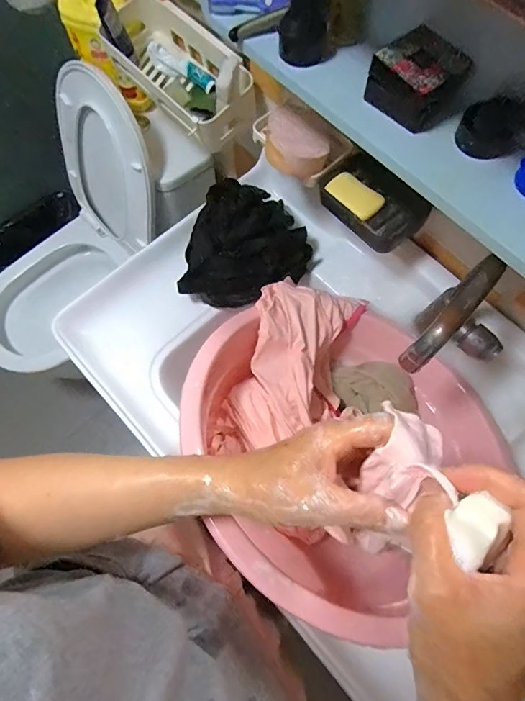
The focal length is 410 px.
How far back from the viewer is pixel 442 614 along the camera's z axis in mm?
201

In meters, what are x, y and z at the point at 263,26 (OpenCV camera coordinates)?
(0.001, -0.359, 0.449)

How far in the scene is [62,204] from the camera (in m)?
1.336

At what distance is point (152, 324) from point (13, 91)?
823 mm

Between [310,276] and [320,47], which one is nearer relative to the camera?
[320,47]

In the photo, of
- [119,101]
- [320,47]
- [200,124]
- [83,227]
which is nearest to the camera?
[320,47]

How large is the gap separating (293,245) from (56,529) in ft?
1.576

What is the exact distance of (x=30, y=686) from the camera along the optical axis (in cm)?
20.7

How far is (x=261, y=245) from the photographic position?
0.608m

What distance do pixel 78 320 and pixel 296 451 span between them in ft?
1.527

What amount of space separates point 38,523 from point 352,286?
516 millimetres

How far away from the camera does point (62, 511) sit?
0.311 meters

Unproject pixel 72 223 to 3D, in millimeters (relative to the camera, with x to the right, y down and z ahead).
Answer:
(-550, -368, 1177)

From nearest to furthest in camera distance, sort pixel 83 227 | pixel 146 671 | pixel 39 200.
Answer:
pixel 146 671 < pixel 83 227 < pixel 39 200

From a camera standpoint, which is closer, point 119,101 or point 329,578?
point 329,578

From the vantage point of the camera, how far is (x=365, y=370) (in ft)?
2.024

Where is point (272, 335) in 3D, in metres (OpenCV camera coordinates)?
(0.013, -0.021, 0.543)

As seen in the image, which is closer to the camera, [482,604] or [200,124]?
[482,604]

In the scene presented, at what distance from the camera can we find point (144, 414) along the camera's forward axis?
0.623 metres

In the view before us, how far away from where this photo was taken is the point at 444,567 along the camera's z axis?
0.210 m

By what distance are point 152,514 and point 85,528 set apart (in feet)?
0.176

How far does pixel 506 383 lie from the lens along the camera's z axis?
0.579 meters

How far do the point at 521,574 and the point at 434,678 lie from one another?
0.066 m
